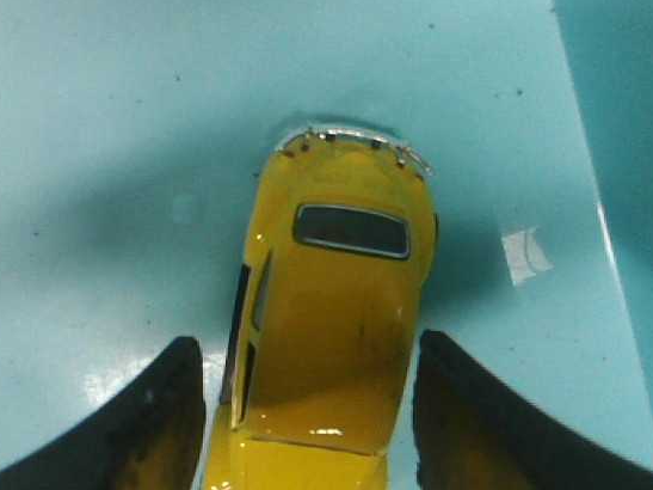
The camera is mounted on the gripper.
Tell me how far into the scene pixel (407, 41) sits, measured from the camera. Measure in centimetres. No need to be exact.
15 centimetres.
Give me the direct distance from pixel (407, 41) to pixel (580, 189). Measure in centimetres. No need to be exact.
6 centimetres.
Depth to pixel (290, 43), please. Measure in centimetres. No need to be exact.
15 centimetres.
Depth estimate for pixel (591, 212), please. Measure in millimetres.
163 millimetres.
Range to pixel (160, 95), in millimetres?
149 millimetres.
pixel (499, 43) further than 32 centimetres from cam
No.
